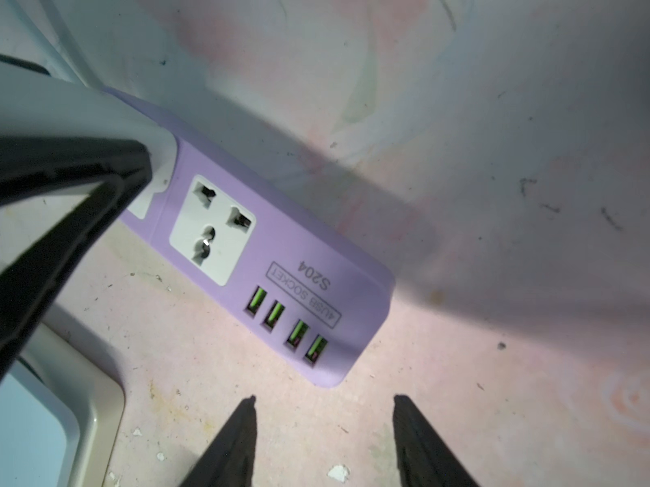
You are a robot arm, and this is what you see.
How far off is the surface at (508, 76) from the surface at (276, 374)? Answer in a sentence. That's roughly 16.7 cm.
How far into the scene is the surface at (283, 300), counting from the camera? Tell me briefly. 11.1 cm.
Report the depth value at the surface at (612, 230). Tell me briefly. Roughly 10.6 cm.
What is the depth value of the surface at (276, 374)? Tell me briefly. Estimated at 15.0 cm.
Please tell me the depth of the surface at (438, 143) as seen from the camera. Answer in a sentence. The depth is 11.9 cm.
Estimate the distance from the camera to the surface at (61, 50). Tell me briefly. Estimated at 16.9 cm.
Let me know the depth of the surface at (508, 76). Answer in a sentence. I'd say 11.1 cm.
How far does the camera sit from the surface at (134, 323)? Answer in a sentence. It's 17.6 cm away.
